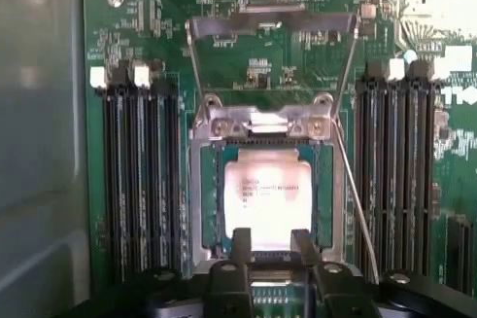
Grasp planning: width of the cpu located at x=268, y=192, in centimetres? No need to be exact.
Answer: 4 cm.
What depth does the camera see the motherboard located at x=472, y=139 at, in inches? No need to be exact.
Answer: 7 in.
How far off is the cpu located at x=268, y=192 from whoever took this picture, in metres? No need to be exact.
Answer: 0.18 m.
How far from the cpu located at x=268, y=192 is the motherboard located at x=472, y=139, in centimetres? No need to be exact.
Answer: 11 cm.
